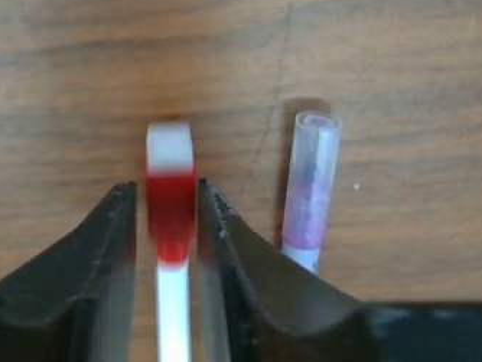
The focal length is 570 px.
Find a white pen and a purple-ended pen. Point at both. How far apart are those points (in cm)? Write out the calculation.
White pen: pixel (172, 335), depth ≈ 17.2 cm
Purple-ended pen: pixel (312, 182), depth ≈ 15.7 cm
Gap across the image ≈ 6.1 cm
Depth gap = 17.2 − 15.7 = 1.5 cm
Distance = √(gap across the image² + depth gap²) = √(6.1² + 1.5²) = 6.3 cm
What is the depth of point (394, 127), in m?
0.162
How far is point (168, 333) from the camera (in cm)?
17.2
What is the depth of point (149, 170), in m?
0.147
